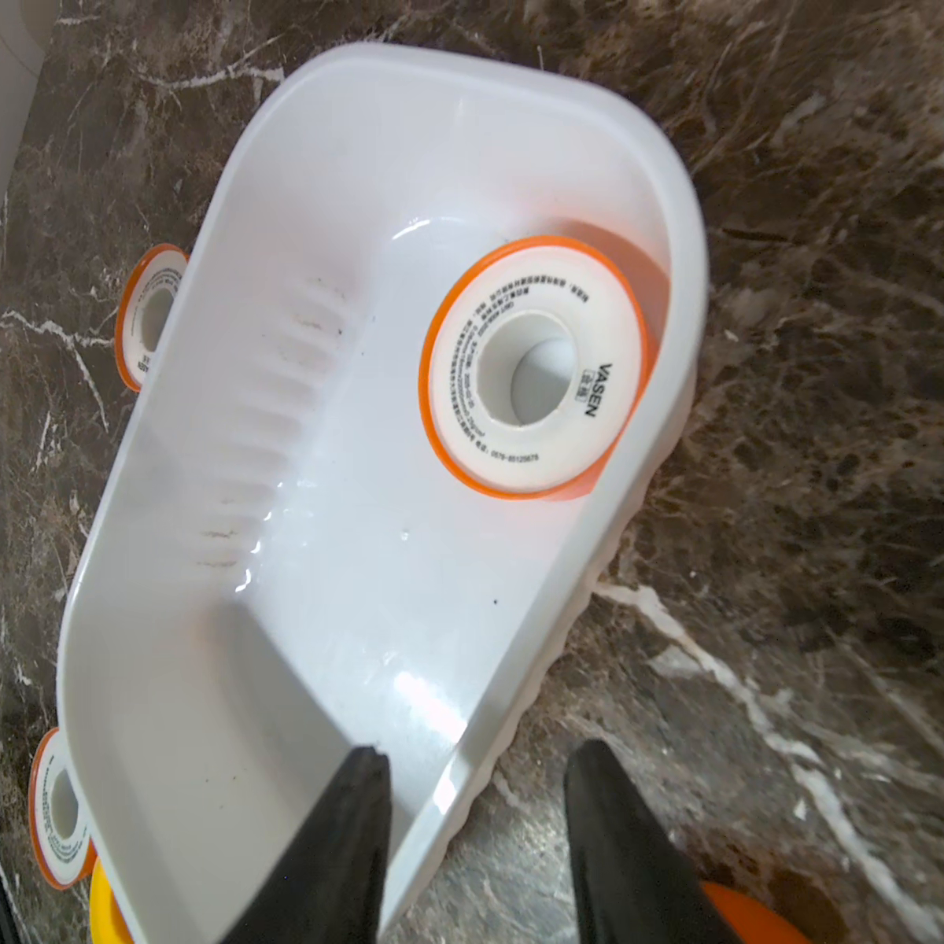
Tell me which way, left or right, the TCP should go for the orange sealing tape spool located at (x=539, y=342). right
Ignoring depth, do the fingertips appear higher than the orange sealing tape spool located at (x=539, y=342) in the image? no
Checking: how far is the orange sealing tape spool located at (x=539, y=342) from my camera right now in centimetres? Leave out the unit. 15.7
